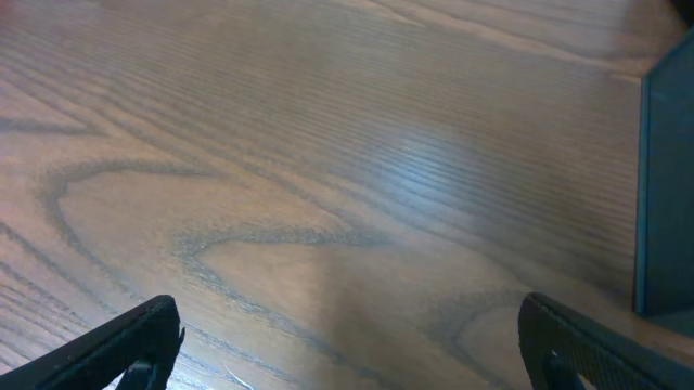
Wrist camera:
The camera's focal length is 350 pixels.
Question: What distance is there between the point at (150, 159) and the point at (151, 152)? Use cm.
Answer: about 0.6 cm

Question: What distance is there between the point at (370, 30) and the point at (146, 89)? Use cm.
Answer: about 16.8 cm

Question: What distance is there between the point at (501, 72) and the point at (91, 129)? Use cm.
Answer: about 28.2 cm

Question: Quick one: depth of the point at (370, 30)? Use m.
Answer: about 0.271 m

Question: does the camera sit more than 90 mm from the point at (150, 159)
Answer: yep

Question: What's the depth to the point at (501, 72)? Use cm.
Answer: about 25.2 cm

